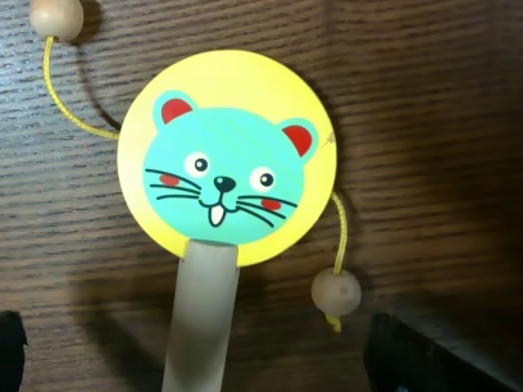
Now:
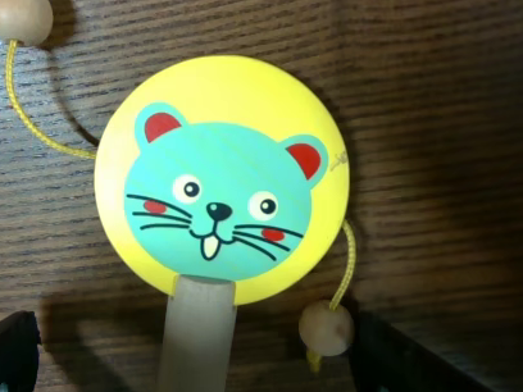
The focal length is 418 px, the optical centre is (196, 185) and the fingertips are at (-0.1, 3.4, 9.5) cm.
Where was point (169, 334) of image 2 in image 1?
[180, 293]
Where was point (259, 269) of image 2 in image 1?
[259, 234]
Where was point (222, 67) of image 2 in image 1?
[228, 60]
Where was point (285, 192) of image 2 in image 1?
[281, 168]
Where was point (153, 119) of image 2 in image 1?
[168, 104]
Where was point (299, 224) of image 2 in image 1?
[293, 195]
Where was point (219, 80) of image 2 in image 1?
[226, 71]
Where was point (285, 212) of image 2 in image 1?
[281, 184]
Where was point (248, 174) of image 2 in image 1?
[249, 152]
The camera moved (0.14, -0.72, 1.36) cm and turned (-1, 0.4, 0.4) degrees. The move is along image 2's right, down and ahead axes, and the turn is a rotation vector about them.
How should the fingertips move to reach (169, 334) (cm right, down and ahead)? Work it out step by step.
In image 1: (180, 293)
Lens distortion: small
With the camera's turn undone = (180, 293) rotated by (1, -0.4, -0.4) degrees = (178, 285)
Parallax in y = 285 - 334 = -49 px
Pixels from centre = 285 - 185 = 100 px
Depth = (focal length × move down - pixels from centre × move ahead) / parallax = (418 × (-0.72) - 100 × 1.36) / (-49) = (-300.96 - 136) / (-49) = -436.96 / (-49) = 8.9 cm
Right of the camera = (x - centre x) × depth / focal length = (169 - 196) × 8.9 / 418 = -0.6 cm
Down from the camera = (y - centre y) × depth / focal length = (334 - 185) × 8.9 / 418 = 3.2 cm
From the fingertips = (right, down, depth) - fingertips = (-0.6, 3.2, 8.9) - (-0.1, 3.4, 9.5) = (-0.5, -0.2, -0.6) cm
Would closing now pinch that exact spot? yes
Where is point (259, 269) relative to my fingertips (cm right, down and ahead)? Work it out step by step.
In image 1: (259, 234)
Lens distortion: small
With the camera's turn undone = (259, 234) rotated by (1, -0.4, -0.4) degrees = (256, 226)
Parallax in y = 226 - 269 = -43 px
Pixels from centre = 226 - 185 = 41 px
Depth = (focal length × move down - pixels from centre × move ahead) / parallax = (418 × (-0.72) - 41 × 1.36) / (-43) = (-300.96 - 55.76) / (-43) = -356.72 / (-43) = 8.3 cm
Right of the camera = (x - centre x) × depth / focal length = (259 - 196) × 8.3 / 418 = 1.3 cm
Down from the camera = (y - centre y) × depth / focal length = (269 - 185) × 8.3 / 418 = 1.7 cm
From the fingertips = (right, down, depth) - fingertips = (1.3, 1.7, 8.3) - (-0.1, 3.4, 9.5) = (1.4, -1.7, -1.2) cm
Would closing now pinch that exact spot? no
